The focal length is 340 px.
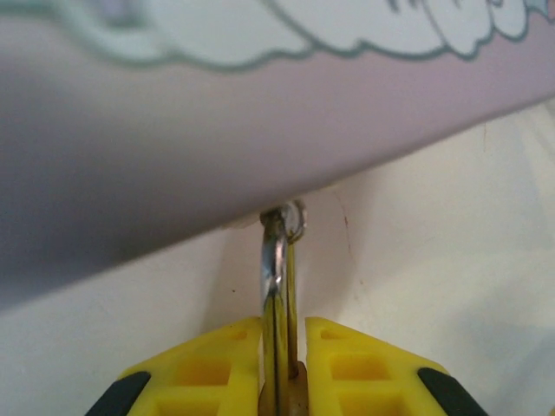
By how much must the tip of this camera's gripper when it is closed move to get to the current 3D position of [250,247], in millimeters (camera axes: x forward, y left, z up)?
(11, 10, 23)

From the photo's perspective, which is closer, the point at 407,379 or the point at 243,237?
the point at 407,379

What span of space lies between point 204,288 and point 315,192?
52 mm

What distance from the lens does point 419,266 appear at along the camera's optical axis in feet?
0.480

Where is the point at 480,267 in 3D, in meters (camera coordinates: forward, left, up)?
(0.172, -0.103, -0.031)

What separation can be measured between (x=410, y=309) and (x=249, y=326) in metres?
0.083

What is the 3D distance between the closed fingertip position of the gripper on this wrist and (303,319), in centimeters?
1.8

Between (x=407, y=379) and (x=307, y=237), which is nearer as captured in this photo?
(x=407, y=379)

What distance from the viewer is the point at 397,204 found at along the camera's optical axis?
0.146 metres

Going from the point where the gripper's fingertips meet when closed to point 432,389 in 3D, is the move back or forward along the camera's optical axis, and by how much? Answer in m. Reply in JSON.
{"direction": "back", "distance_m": 0.036}

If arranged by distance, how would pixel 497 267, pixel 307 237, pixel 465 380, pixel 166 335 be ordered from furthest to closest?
pixel 497 267 > pixel 465 380 > pixel 307 237 > pixel 166 335

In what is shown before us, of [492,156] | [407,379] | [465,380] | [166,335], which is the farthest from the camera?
[492,156]

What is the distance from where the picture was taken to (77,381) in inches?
2.98

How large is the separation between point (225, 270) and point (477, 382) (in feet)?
0.438

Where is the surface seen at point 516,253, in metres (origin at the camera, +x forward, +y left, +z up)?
(0.195, -0.138, -0.027)

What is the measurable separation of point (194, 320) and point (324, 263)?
0.049m

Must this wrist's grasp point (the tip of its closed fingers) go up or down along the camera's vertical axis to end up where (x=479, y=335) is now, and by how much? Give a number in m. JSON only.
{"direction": "down", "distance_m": 0.026}

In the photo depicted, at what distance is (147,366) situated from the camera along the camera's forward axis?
0.220 ft

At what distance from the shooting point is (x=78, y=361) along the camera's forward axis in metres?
0.077

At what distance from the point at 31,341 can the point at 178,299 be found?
0.032 metres

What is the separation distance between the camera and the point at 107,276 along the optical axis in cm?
8.3

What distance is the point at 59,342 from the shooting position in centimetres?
7.5

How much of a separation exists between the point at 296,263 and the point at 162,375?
0.191 feet

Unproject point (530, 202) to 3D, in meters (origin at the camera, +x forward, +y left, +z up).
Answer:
(0.218, -0.163, 0.003)

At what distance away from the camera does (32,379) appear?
7.2cm

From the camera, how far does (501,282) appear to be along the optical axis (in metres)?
0.180

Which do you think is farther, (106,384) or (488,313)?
(488,313)
